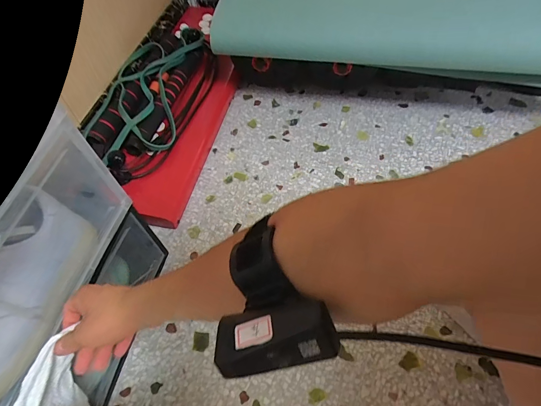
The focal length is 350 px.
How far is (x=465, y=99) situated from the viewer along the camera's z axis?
906mm

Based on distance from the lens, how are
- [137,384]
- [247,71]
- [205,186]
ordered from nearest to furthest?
[137,384] < [205,186] < [247,71]

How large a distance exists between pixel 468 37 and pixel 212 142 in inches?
23.36

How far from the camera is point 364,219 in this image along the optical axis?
20.5 centimetres

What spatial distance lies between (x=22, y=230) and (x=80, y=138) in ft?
0.406

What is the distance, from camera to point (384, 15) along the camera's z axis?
580 mm

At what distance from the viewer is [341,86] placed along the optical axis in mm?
934

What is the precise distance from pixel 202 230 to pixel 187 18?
77.5 cm

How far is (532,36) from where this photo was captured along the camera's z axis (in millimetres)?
778

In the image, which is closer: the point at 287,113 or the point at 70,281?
the point at 70,281

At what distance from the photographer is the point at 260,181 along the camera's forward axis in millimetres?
788

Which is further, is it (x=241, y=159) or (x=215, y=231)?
(x=241, y=159)

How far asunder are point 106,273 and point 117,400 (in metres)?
0.201

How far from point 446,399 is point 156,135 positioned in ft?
2.472

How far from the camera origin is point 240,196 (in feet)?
2.523

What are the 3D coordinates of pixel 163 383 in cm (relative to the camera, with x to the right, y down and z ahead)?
(-17.2, 29.1, 55.8)

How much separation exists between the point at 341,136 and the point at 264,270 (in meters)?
0.684

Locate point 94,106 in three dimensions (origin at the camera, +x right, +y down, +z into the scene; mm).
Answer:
(-417, -229, 818)

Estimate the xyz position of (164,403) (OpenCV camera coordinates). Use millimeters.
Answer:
(-165, 313, 539)

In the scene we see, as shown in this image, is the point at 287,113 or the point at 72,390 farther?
the point at 287,113

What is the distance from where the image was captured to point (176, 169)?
31.39 inches

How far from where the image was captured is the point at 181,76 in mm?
892

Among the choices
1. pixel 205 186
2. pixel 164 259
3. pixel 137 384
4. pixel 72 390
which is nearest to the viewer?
pixel 72 390
